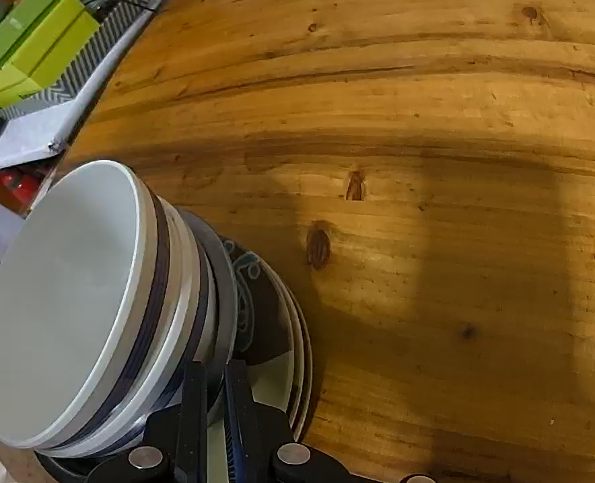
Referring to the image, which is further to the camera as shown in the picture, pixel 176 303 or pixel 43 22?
pixel 43 22

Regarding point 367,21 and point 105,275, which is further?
point 367,21

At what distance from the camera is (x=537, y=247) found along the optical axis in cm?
16.3

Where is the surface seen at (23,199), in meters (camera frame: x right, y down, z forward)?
(-0.725, -0.125, 0.929)

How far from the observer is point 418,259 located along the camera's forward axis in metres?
0.18

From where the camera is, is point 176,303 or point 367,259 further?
point 367,259

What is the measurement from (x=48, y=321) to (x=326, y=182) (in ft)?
0.53

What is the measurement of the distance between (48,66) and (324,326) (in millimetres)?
539

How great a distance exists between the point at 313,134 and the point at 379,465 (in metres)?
0.18

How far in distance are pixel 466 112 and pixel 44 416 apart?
9.79 inches

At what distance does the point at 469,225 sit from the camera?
18.1cm

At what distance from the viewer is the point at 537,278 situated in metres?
0.16

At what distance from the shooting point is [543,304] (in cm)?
15.1

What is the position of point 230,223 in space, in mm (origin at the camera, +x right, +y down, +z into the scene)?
(-40, -11, 244)

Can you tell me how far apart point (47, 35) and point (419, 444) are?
0.62 metres

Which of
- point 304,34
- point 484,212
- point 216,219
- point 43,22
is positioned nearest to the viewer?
point 484,212

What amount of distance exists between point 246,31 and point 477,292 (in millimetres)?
307

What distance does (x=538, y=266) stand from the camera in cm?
15.9

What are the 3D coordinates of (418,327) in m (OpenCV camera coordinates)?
(0.053, 0.036, 0.170)

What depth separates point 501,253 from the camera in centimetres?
16.9

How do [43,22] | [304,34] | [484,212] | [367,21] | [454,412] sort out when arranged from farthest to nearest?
1. [43,22]
2. [304,34]
3. [367,21]
4. [484,212]
5. [454,412]

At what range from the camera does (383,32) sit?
0.27 m

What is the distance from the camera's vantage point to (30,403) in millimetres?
127
